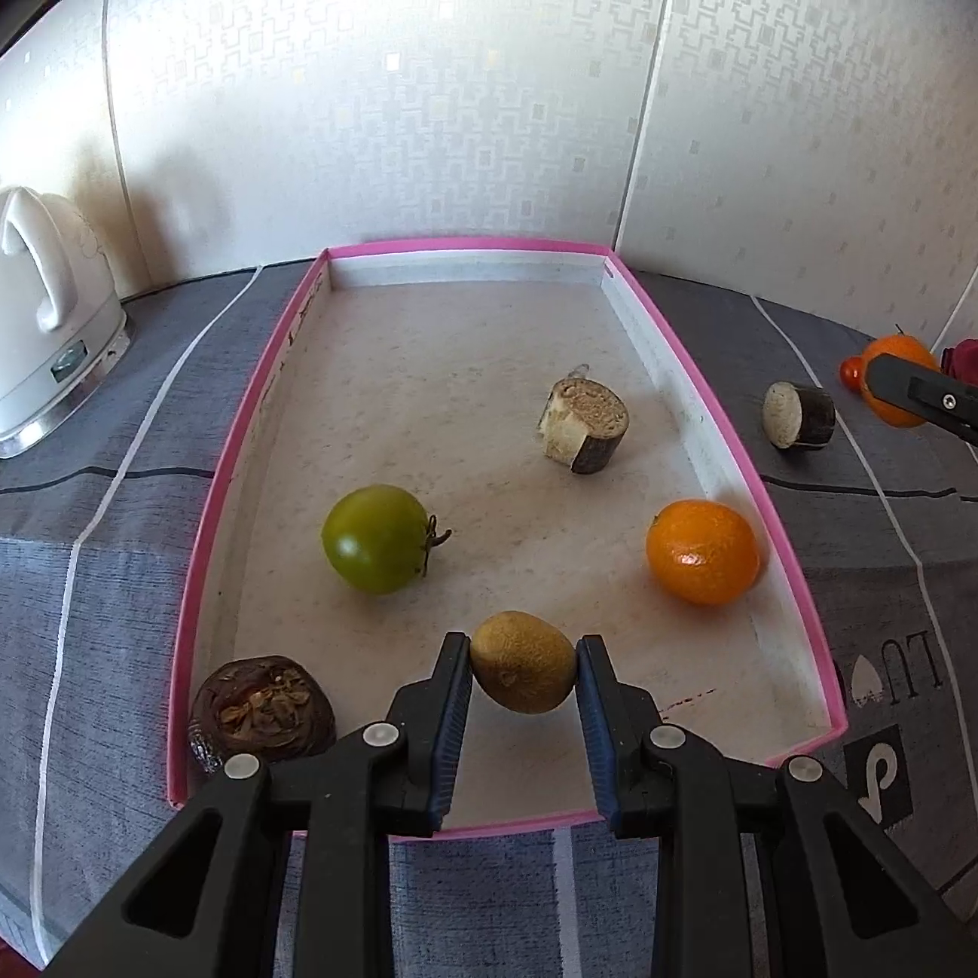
[request] Please check if the green tomato's width goes beyond 7 centimeters.
[reply] No.
[request] Say which is nearer to the lens: the dark brown wrinkled fruit seen at column 267, row 709 or the orange fruit seen at column 702, row 548.
[reply] The dark brown wrinkled fruit.
